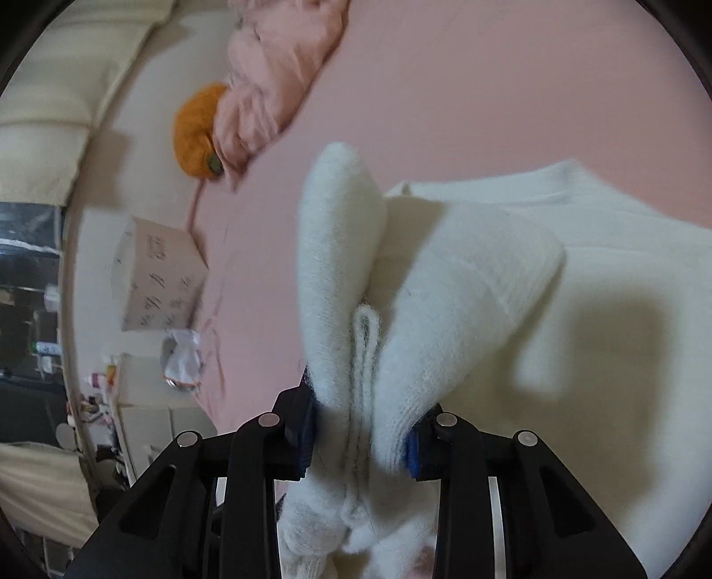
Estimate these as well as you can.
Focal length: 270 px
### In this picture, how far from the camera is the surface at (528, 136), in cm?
13.8 cm

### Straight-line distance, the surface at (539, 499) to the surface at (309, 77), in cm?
61.3 cm

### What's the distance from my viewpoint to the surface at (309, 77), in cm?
40.2 cm

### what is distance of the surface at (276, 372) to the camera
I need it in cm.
37.0 cm

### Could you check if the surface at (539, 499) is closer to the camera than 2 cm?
No

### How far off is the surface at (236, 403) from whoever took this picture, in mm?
491 mm

